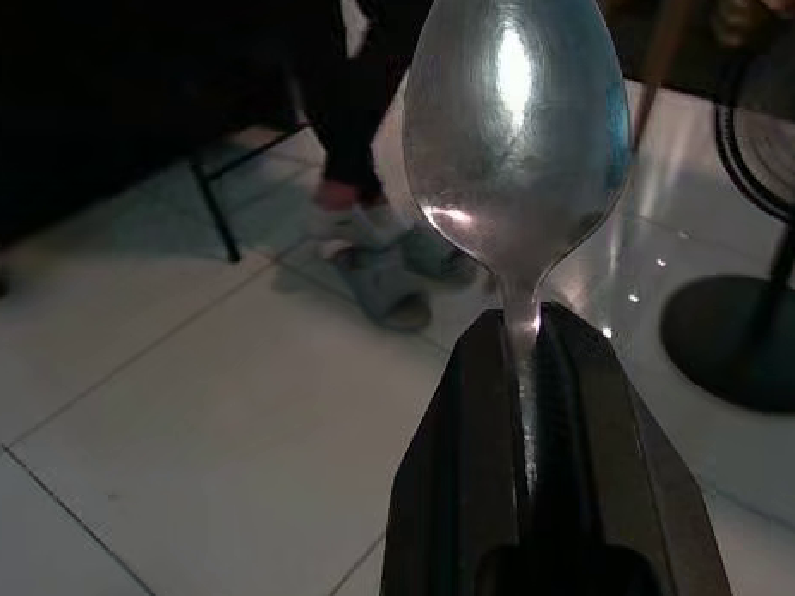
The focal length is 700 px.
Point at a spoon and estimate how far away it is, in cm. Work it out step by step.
Pixel: (514, 119)
Edge pixels: (424, 217), (603, 217)
Size in the image = 603 - 424 = 179 px
True size ≈ 3.1 cm
Depth = focal length * true size / size in the image = 700 * 3.1 / 179 = 12.1 cm
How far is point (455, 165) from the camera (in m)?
0.119
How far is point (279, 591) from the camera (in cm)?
86.9
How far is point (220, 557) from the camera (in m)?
0.907
